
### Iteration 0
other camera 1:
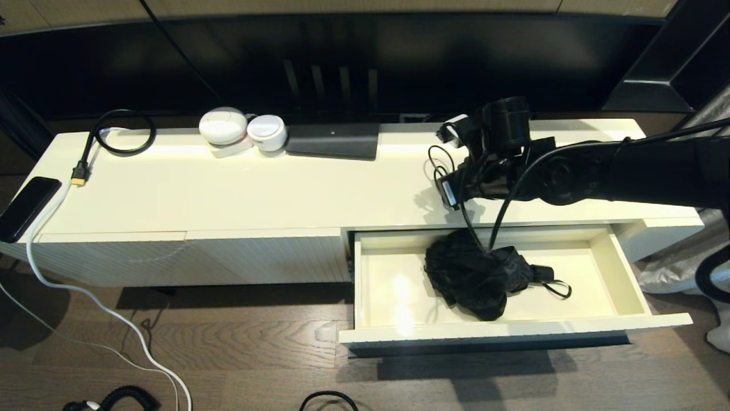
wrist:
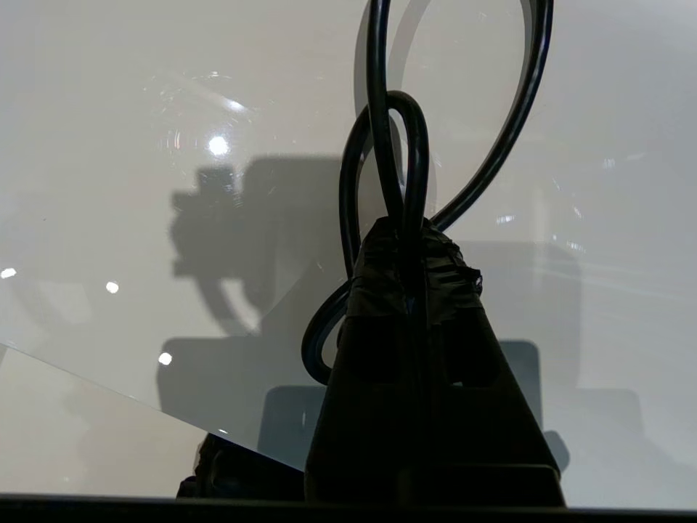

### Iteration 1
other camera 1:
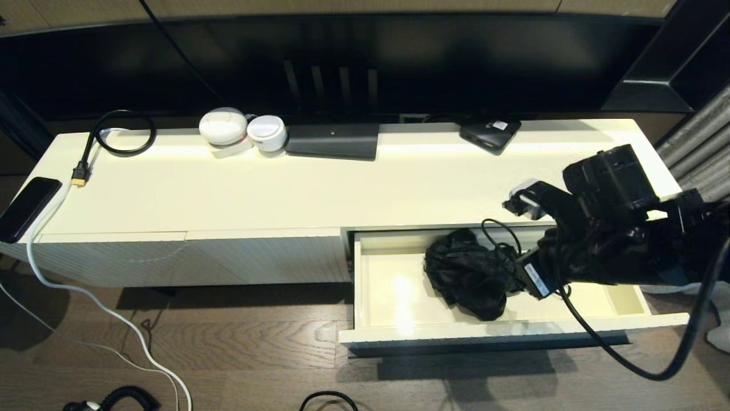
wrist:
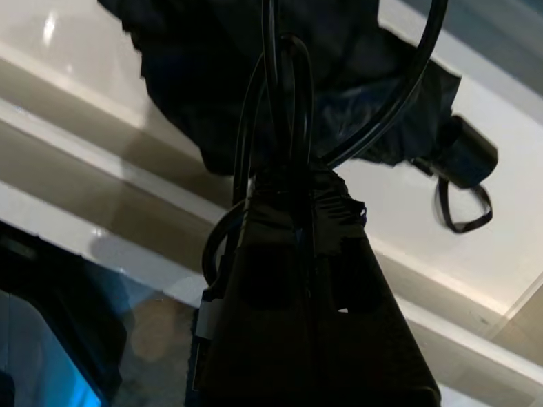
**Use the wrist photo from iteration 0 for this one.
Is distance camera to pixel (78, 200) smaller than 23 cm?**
yes

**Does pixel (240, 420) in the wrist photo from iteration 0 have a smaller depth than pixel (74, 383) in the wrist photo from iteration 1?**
yes

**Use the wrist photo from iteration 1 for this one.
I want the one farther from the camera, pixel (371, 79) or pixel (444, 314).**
pixel (444, 314)

